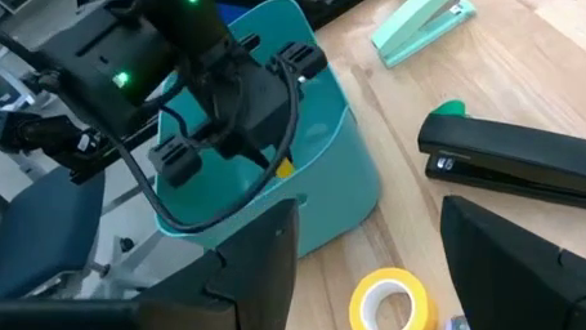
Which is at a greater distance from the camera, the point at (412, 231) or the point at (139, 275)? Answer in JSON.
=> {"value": "point at (139, 275)"}
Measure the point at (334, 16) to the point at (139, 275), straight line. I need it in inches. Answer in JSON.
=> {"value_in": 59.8}
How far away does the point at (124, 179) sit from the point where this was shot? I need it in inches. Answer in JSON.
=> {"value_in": 96.5}
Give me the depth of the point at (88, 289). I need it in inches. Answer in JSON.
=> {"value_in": 70.8}
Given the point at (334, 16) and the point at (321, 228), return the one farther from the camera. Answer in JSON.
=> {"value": "point at (334, 16)"}
